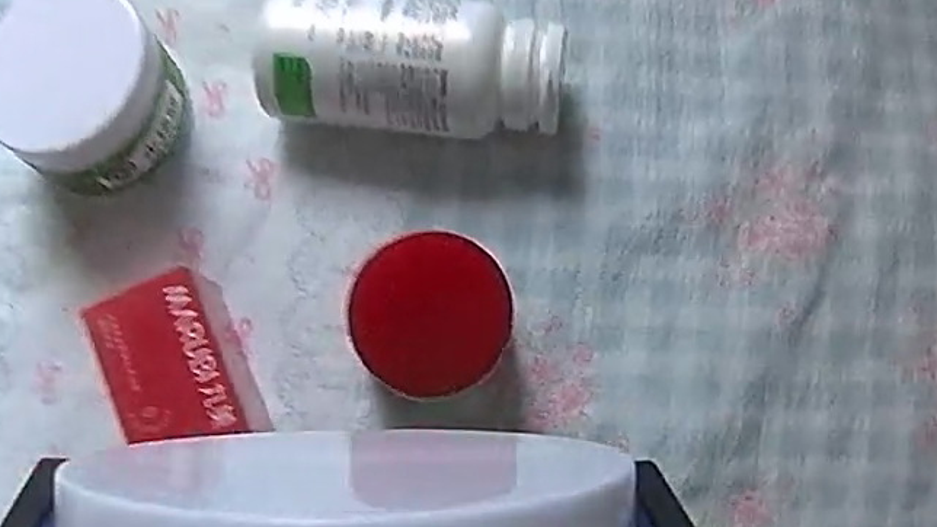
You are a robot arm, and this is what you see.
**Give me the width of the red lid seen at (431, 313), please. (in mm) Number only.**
51

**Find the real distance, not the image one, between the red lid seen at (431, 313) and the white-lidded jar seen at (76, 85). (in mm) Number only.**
144

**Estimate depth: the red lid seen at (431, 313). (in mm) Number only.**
276

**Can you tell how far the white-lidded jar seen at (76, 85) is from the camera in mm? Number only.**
297

